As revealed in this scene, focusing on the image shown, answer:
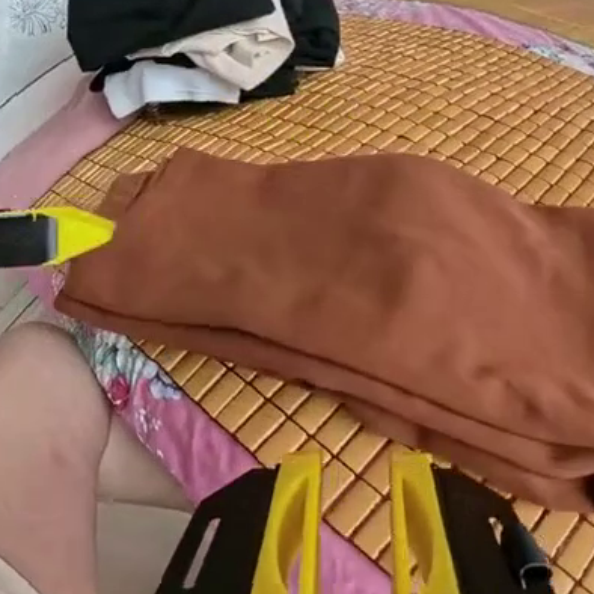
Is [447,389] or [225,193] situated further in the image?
[225,193]

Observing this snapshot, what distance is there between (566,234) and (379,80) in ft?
1.134

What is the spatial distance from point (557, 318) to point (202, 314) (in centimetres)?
24.9

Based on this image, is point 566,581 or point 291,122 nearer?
point 566,581

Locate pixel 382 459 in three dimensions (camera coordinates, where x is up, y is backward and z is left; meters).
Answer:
(-0.096, -0.237, -0.051)

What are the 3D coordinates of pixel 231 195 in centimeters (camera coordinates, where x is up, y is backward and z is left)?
(9.0, -37.5, 5.7)

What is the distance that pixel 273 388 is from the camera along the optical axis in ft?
0.921

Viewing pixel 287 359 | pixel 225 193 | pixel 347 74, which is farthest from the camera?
pixel 347 74

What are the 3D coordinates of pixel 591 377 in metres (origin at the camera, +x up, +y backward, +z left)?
(-0.039, -0.227, -0.188)

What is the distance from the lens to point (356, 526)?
0.693ft

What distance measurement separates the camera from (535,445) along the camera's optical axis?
20.6 cm

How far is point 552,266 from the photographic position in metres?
0.285

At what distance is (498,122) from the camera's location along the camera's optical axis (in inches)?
17.41

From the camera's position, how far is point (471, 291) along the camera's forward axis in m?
0.267

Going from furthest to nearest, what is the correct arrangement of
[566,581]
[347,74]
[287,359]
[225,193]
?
[347,74] → [225,193] → [287,359] → [566,581]

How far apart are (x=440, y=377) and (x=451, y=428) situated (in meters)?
0.032

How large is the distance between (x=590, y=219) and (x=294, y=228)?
0.785 feet

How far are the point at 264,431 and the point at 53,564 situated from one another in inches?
6.88

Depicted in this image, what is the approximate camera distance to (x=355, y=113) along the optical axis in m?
0.486

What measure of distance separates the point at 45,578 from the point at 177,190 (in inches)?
13.09

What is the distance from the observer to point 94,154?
57.4cm

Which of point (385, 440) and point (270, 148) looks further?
point (270, 148)

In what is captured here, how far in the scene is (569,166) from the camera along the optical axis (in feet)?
1.256
